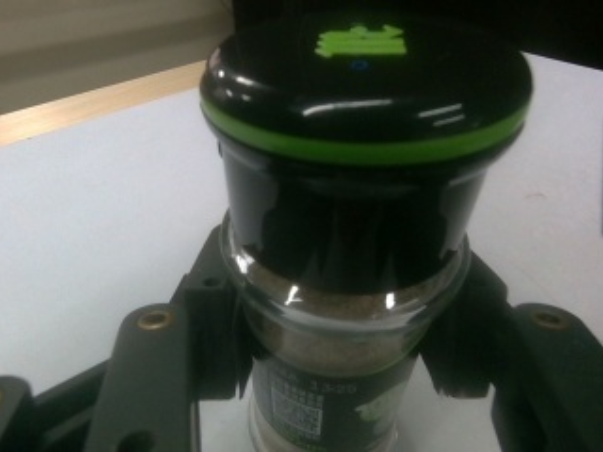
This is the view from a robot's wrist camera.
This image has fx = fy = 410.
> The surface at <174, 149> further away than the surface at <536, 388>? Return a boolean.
True
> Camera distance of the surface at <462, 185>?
0.050 m
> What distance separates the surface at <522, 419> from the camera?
0.063 m
